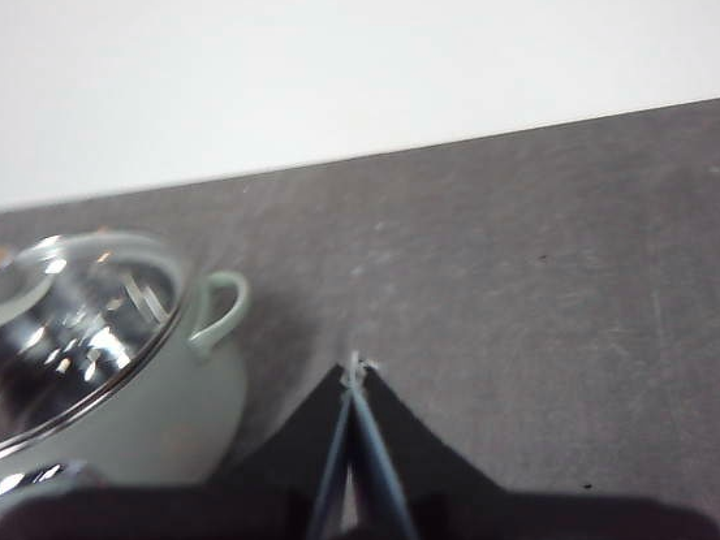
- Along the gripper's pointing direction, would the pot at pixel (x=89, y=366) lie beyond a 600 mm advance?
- nope
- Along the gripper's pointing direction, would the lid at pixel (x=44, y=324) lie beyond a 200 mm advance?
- yep
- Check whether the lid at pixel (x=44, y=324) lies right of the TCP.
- nope
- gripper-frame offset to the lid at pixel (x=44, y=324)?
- 252 mm left, then 146 mm down, then 312 mm forward
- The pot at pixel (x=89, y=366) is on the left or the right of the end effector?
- left
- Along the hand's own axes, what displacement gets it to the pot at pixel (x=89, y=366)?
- 225 mm left, then 188 mm down, then 317 mm forward
